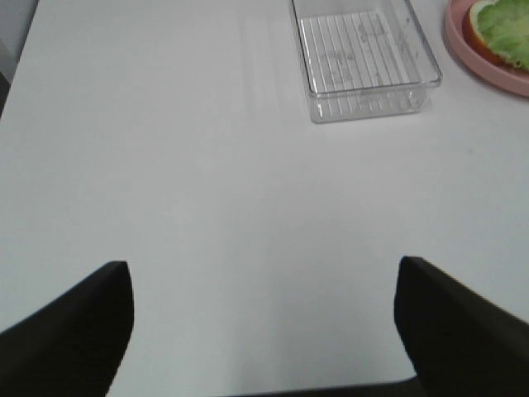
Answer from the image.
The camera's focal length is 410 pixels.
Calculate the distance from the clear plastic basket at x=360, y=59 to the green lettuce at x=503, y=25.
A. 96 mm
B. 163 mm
B.
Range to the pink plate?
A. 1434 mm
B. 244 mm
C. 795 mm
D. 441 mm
D.
